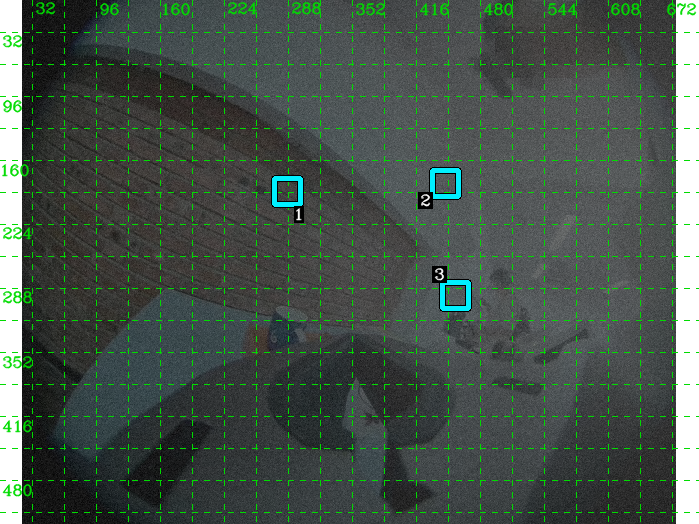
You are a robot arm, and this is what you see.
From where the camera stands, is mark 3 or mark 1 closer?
Mark 1.
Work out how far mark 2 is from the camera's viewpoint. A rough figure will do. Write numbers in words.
One hundred two centimetres.
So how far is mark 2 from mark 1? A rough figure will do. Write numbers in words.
One hundred fifteen centimetres.
